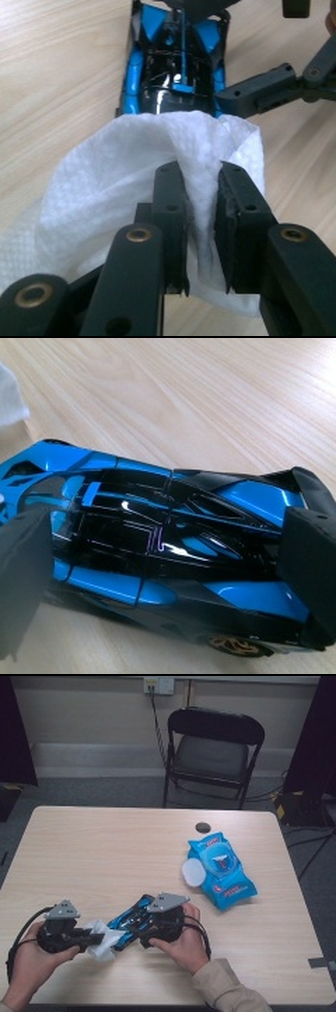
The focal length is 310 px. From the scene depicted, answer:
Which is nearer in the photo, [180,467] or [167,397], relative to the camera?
[180,467]

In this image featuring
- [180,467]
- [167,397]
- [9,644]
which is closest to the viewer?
[9,644]

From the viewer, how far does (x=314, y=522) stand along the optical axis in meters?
0.081

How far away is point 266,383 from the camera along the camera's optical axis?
22.4 centimetres

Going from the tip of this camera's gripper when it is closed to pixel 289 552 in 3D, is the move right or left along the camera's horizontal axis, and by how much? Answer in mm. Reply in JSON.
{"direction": "right", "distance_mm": 35}

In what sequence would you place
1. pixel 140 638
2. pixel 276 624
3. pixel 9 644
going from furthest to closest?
pixel 140 638, pixel 276 624, pixel 9 644

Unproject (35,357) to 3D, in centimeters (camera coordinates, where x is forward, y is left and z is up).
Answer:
(23.0, 10.5, 11.8)

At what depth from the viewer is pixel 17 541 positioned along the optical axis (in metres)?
0.065

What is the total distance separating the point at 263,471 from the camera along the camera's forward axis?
0.170 meters

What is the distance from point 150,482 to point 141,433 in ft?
0.251

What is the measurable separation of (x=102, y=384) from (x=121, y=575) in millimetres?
159

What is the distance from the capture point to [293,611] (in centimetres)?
8.8

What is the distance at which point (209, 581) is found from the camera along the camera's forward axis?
0.100 meters

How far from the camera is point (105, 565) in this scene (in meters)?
0.100

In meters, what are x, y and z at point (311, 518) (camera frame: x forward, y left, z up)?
(0.083, -0.037, -0.003)

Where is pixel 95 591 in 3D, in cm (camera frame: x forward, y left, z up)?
(9.8, 2.4, -2.8)

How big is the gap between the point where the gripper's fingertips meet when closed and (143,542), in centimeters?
1.5

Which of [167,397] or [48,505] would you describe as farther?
[167,397]

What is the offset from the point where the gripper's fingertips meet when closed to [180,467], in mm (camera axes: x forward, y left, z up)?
(55, -9, 27)

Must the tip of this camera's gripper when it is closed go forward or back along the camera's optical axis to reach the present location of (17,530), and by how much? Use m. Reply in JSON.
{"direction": "back", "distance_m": 0.042}

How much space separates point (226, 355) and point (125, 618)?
0.219m

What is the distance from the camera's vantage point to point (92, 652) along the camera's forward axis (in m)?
0.108

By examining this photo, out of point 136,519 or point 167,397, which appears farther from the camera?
point 167,397

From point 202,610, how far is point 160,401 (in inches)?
5.87

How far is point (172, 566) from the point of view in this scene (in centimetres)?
9.9

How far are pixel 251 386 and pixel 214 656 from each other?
18.2cm
